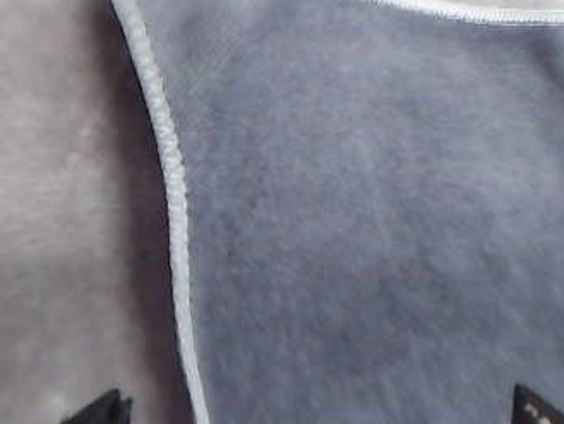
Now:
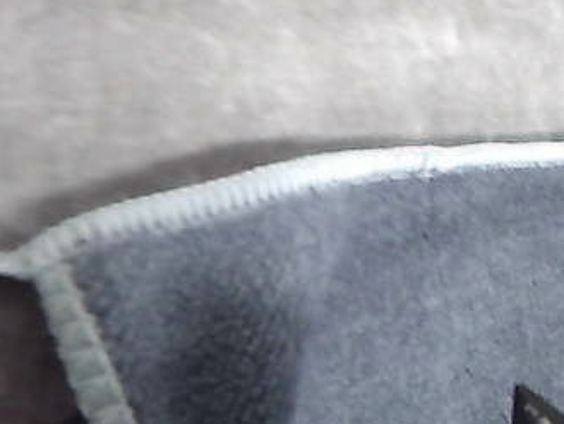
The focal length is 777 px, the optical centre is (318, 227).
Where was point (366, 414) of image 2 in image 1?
[299, 113]
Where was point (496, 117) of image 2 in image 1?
out of view
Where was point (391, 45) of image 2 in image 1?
out of view
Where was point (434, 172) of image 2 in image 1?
out of view
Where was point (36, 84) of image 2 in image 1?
out of view
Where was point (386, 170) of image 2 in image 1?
out of view
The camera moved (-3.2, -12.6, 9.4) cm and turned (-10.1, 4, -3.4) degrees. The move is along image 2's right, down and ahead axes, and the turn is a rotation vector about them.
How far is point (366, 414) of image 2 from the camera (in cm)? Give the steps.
Same point in image 1: (299, 113)
Lens distortion: small
Corrected for the turn = (299, 113) rotated by (10.1, -4, 3.4) degrees = (254, -36)
Shift in y = -36 - 414 = -450 px
Pixels from centre = -36 - 227 = -263 px
Depth = (focal length · move down - pixels from centre · move ahead) / shift = (777 · (-12.6) - (-263) · 9.4) / (-450) = (-9790.2 - (-2472.2)) / (-450) = -7318 / (-450) = 16.3 cm
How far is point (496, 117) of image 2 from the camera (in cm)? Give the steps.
Same point in image 1: out of view, so can't triangulate
Depth by eye ≈ 20.9 cm
